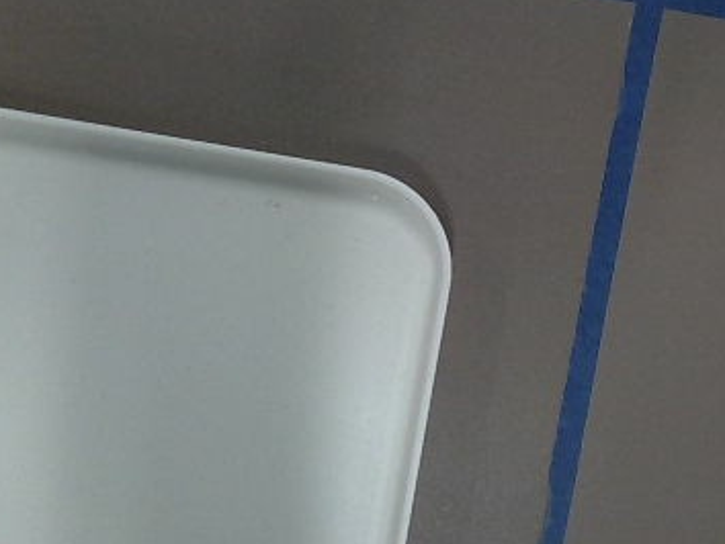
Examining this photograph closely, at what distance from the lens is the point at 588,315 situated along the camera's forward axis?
338mm

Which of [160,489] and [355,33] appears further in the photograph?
[160,489]

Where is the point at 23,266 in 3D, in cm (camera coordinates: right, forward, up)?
(-11.7, 34.6, 0.2)

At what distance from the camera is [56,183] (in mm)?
342

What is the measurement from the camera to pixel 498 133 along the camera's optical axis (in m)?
0.333

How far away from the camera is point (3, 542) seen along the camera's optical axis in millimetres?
358

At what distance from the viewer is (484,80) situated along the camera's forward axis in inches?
13.02

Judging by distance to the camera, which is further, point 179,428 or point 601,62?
point 179,428

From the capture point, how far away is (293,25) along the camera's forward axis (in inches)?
13.10

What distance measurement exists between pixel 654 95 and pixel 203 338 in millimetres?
183

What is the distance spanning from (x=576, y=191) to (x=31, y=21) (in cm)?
20.0

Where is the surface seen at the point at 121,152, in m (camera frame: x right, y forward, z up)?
(-0.083, 0.338, 0.042)

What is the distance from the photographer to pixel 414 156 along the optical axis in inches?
13.20

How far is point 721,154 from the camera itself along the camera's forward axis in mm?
328

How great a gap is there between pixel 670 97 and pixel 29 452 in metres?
0.261

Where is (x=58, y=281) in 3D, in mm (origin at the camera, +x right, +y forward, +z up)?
(-106, 346, -3)

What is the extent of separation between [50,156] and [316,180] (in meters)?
0.092

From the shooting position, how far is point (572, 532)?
13.71 inches

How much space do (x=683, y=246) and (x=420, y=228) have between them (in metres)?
0.096

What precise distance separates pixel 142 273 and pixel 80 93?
66 millimetres
